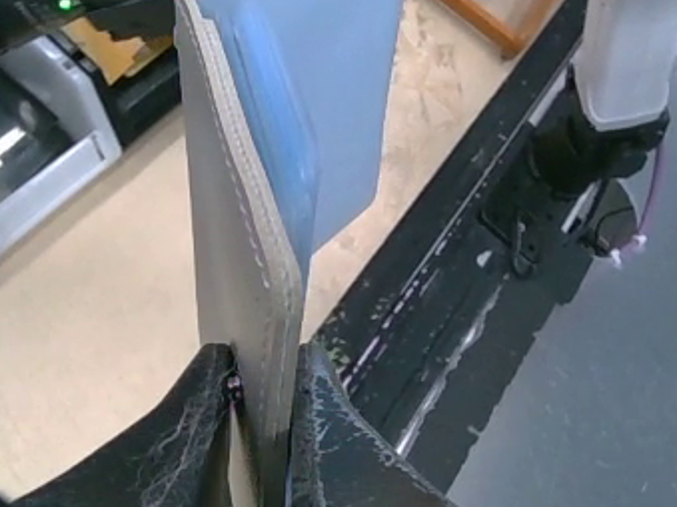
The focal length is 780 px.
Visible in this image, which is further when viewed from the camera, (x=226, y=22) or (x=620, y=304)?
(x=620, y=304)

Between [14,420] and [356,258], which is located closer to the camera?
[14,420]

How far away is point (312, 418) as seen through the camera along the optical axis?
107mm

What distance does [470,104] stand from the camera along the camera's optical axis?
2.391ft

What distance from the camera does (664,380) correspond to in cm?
70.1

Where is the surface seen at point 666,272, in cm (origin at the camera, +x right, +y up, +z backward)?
(31.0, -1.8, -74.4)

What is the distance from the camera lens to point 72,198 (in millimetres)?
554

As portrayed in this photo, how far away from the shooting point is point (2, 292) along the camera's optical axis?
0.51 meters

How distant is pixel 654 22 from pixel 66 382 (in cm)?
43.4

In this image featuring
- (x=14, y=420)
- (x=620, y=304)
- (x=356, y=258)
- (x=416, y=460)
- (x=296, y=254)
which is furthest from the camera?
(x=620, y=304)

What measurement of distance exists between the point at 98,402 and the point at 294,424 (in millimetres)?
442

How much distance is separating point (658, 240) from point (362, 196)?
614 mm

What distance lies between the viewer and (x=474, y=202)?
691 millimetres

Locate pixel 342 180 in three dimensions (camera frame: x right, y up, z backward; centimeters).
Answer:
(0.1, 1.9, -20.5)

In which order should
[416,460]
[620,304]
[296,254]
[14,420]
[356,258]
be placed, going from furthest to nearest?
[620,304], [356,258], [416,460], [14,420], [296,254]

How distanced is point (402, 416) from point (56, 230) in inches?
11.34

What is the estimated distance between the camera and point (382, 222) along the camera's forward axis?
2.133 ft

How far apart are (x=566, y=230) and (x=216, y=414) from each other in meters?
0.64

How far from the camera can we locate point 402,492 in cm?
8.4

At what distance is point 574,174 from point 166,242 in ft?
1.16

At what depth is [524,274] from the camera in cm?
67.5

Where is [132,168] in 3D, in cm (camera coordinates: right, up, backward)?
(-15.5, 6.4, -57.8)

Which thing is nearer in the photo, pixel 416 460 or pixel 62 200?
pixel 62 200
